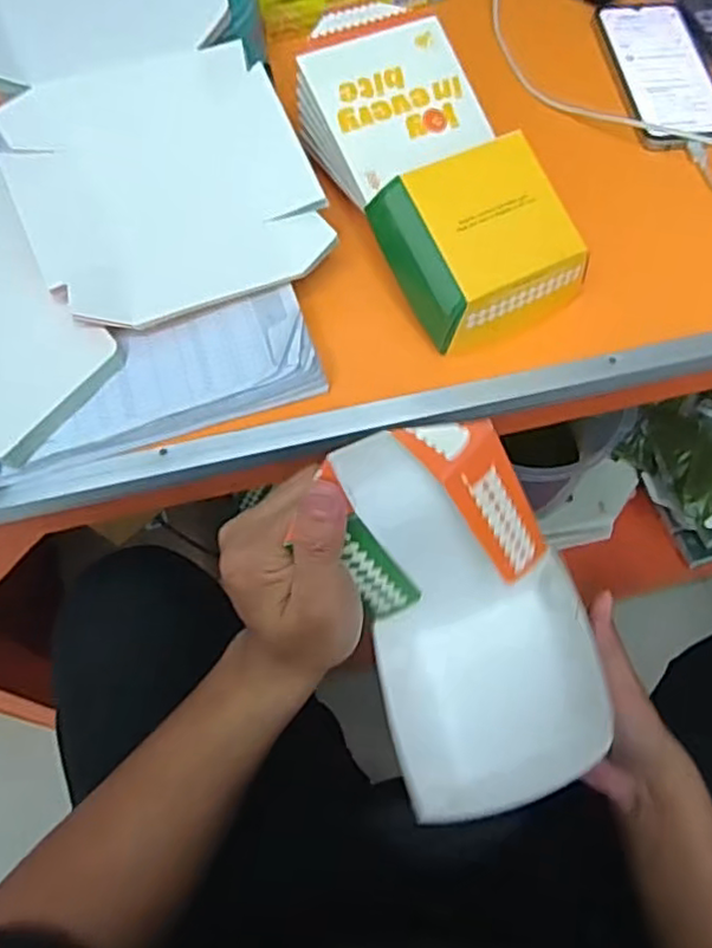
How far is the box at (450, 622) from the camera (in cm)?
36.9
